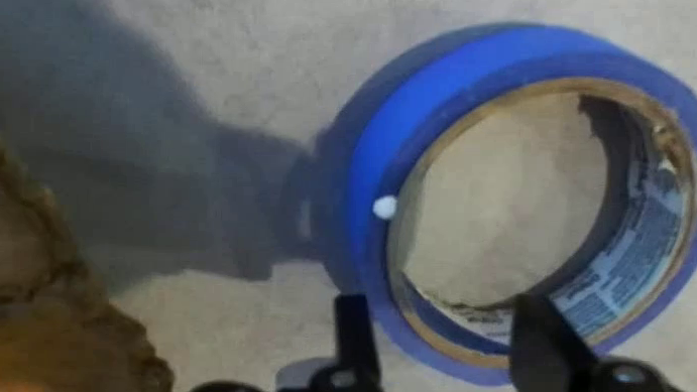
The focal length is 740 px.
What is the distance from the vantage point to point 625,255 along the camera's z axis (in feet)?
0.722

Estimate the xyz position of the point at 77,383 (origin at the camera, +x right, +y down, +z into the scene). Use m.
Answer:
(-0.065, 0.045, 0.170)

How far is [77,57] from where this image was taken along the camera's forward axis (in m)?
0.178

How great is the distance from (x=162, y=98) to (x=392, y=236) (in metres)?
0.067

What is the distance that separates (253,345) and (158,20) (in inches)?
3.90

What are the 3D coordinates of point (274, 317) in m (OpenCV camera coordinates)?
(-0.022, 0.037, 0.219)

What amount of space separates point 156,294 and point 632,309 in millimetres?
136

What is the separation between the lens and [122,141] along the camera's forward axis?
189 millimetres

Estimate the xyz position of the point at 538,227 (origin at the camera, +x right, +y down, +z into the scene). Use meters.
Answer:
(0.056, 0.010, 0.222)

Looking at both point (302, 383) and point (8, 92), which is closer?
point (8, 92)

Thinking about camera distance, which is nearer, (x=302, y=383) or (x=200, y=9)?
(x=200, y=9)

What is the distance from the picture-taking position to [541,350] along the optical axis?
0.152 meters

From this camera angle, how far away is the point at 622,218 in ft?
0.730

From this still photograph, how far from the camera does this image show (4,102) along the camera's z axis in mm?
179

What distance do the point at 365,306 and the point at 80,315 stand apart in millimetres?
62

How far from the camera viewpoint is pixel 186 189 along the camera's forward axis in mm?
197

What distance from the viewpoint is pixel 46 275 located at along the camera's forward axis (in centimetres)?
15.0

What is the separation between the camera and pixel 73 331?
0.520ft

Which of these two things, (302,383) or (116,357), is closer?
(116,357)

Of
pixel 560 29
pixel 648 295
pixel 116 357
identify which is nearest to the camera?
pixel 116 357

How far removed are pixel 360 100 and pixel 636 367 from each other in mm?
98

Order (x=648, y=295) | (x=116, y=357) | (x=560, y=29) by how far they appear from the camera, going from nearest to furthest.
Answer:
(x=116, y=357) < (x=560, y=29) < (x=648, y=295)

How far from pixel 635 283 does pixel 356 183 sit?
0.291 ft
